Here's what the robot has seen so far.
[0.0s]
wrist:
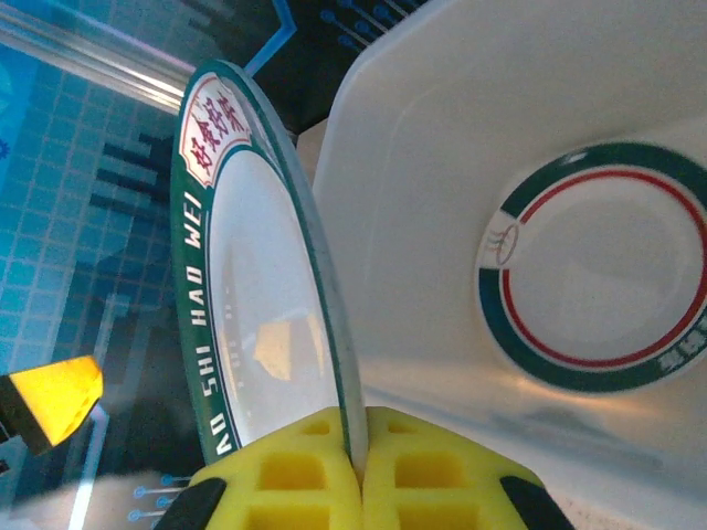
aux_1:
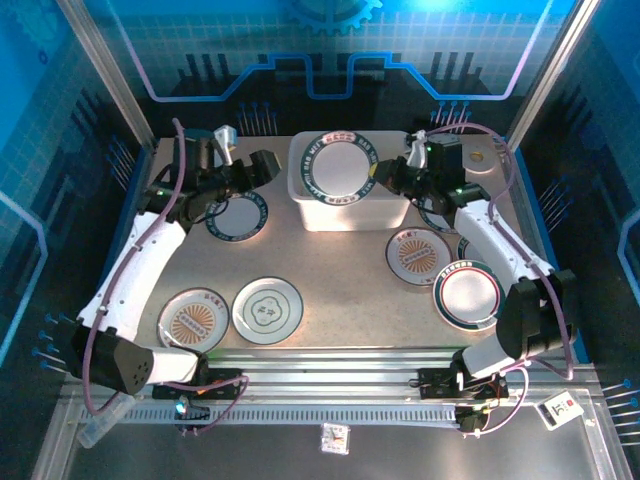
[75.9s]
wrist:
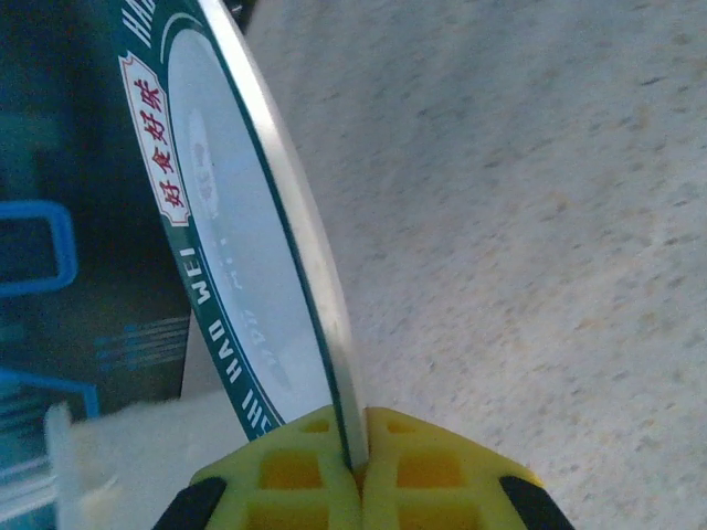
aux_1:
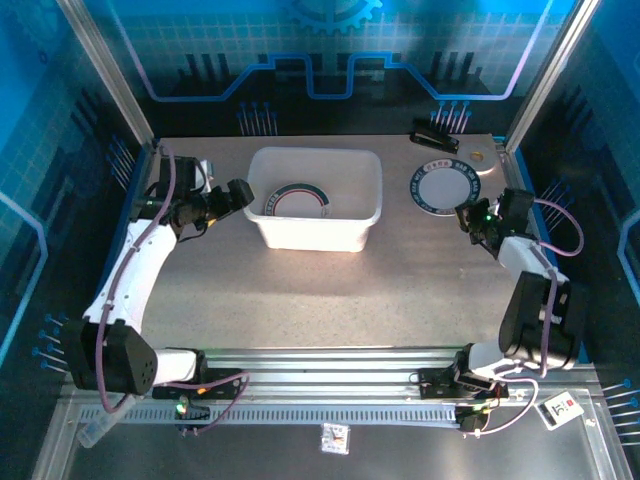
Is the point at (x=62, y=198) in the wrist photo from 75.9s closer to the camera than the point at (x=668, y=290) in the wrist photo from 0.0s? No.
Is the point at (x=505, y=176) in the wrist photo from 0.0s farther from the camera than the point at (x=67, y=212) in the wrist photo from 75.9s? No.
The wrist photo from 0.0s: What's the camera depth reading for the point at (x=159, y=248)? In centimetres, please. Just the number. 71.9
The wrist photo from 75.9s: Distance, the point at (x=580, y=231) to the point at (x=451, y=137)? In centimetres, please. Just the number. 7.4
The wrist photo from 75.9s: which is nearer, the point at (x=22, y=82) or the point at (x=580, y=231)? point at (x=580, y=231)
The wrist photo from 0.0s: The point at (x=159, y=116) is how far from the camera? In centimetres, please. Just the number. 72.6
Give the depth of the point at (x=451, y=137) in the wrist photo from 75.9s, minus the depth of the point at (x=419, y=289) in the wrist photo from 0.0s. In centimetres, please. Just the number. -14.1
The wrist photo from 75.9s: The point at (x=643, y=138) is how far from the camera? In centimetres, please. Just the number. 13.9
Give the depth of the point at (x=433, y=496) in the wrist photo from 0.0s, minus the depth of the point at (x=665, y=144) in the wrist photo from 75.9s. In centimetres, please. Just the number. -7.5
